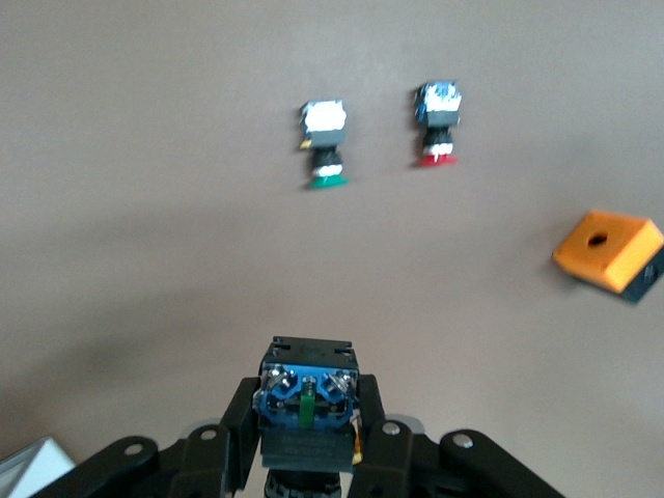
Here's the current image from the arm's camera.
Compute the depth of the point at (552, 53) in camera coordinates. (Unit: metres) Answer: 0.419
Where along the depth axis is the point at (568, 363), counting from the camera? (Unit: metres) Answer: 0.534
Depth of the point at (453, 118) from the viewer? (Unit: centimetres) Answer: 38.7
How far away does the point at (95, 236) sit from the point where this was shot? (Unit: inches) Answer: 14.4
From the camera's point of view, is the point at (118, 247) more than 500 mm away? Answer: no
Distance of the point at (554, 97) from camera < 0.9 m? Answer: yes
